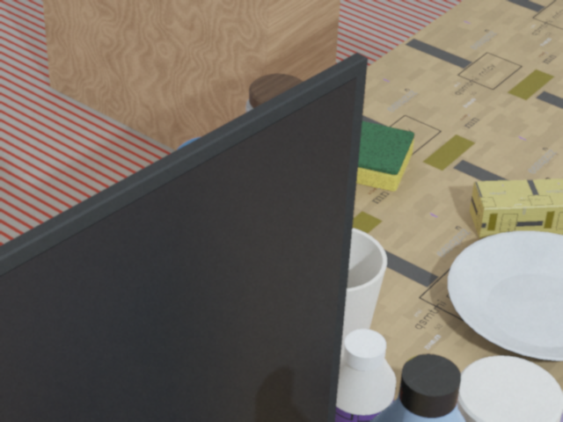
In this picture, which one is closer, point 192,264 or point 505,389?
point 192,264

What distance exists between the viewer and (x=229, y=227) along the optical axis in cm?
66.8

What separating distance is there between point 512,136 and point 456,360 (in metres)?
0.352

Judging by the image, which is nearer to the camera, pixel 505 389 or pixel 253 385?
pixel 253 385

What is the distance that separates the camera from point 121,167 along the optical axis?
251.9cm

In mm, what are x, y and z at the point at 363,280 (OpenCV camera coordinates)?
(68, 57, 1075)

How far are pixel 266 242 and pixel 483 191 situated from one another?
22.35 inches

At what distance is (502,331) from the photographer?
3.697 ft

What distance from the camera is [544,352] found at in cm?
109.8

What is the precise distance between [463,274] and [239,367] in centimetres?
46.3

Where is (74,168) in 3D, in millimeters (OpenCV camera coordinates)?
(-401, -83, 2511)

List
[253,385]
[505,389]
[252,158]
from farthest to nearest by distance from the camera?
1. [505,389]
2. [253,385]
3. [252,158]

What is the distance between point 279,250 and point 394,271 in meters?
0.489

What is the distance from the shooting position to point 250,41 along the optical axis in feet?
7.496

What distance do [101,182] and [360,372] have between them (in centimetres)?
159.8

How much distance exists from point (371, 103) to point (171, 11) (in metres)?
1.041

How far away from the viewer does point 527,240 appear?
3.941 ft

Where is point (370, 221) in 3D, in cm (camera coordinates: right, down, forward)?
(8.6, 1.0, 124.9)

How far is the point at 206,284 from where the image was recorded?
67.6cm

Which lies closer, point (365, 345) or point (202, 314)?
point (202, 314)

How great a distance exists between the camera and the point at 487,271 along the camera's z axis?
118.1 cm

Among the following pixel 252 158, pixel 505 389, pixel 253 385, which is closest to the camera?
pixel 252 158

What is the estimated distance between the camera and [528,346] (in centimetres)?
110.7
